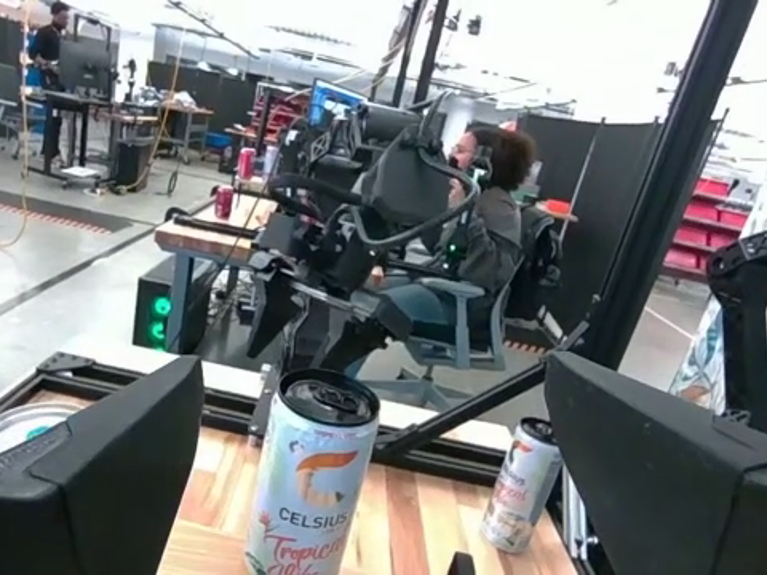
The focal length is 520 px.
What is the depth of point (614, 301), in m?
0.641
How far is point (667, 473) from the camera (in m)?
0.072
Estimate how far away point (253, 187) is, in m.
2.191
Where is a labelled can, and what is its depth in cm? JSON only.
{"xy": [532, 463], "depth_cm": 57.9}
